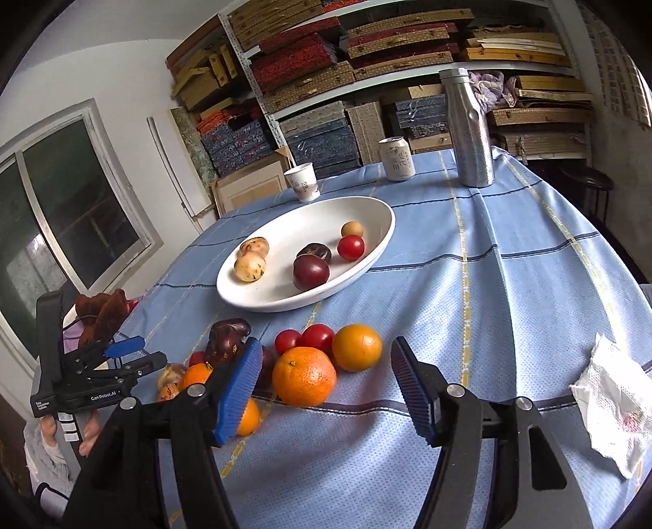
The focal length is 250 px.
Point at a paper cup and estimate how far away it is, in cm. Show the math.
Pixel: (302, 179)
Endpoints: (292, 188), (315, 178)
Apparent size = √((315 − 292)² + (188 − 178)²) = 25 px
Physical size ≈ 5.9 cm
Depth = focal length × physical size / apparent size = 250 × 5.9 / 25 = 59.0 cm
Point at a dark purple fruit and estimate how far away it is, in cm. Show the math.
Pixel: (311, 272)
Endpoints: (293, 272), (329, 272)
Apparent size = 329 − 293 = 36 px
Physical size ≈ 3.8 cm
Depth = focal length × physical size / apparent size = 250 × 3.8 / 36 = 26.4 cm
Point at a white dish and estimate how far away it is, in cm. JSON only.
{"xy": [318, 221], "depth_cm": 42.0}
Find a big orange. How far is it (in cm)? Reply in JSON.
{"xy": [304, 377], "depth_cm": 16.0}
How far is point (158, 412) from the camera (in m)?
0.061
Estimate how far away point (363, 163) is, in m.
1.339
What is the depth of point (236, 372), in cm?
8.6
